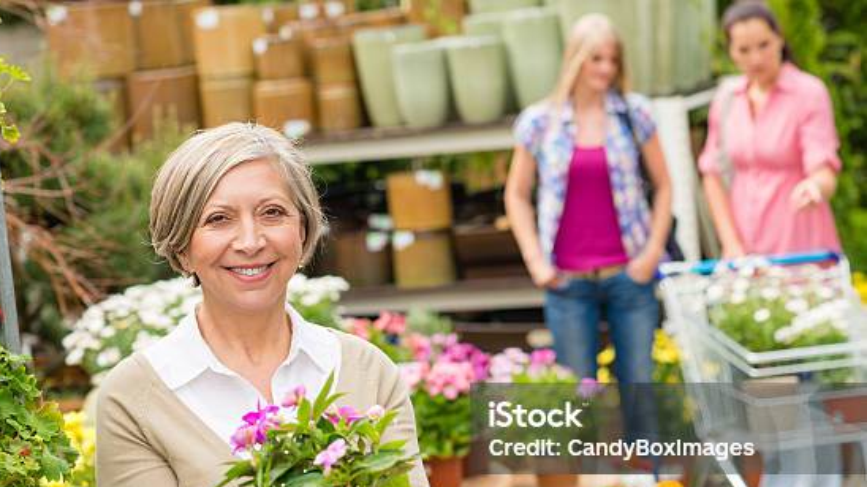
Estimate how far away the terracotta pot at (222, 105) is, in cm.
623.8
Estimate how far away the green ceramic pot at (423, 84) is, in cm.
603.5
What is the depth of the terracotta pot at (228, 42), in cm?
621.5
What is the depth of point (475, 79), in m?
6.004
